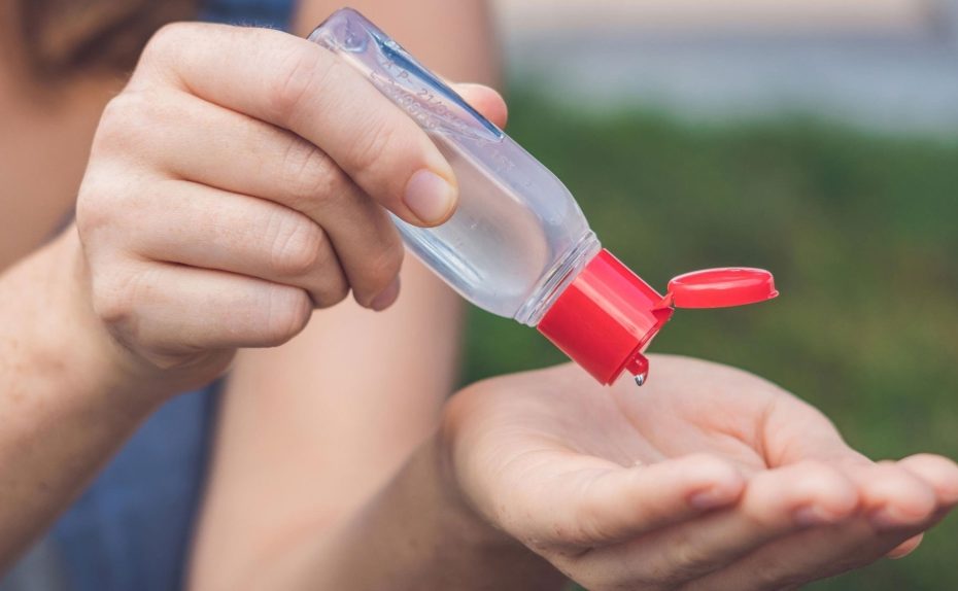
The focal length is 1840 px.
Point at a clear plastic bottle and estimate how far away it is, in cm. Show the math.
Position in the image: (507, 221)
Endpoints: (334, 14), (643, 376)
Span in pixels = √((643 - 334)² + (376 - 14)²) = 476 px
Real span ≈ 11.0 cm
Distance from the camera = focal length · real span / span in pixels = 1840 · 11.0 / 476 = 42.5 cm
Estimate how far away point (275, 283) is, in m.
0.408
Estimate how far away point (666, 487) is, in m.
0.349
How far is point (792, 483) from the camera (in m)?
0.346
